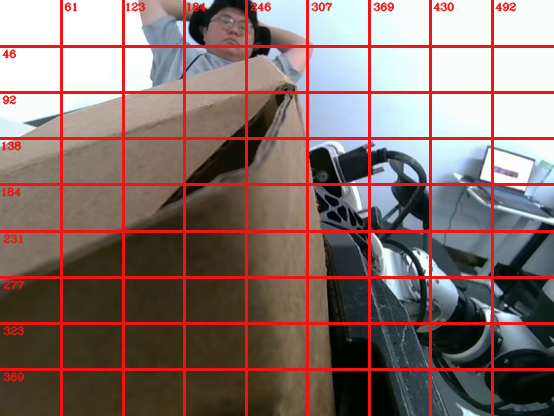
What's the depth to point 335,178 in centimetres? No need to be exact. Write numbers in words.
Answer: twenty-seven centimetres
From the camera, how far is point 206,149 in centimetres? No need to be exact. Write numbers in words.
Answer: six centimetres
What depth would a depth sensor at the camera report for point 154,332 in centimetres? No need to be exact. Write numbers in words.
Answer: five centimetres
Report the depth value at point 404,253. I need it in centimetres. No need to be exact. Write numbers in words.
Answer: thirty centimetres
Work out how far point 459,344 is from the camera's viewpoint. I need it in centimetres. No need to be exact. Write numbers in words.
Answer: thirty-one centimetres
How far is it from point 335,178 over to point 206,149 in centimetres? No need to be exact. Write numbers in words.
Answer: twenty-two centimetres
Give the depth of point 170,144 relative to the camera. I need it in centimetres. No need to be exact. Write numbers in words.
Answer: six centimetres
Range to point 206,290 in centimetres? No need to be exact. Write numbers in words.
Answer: five centimetres
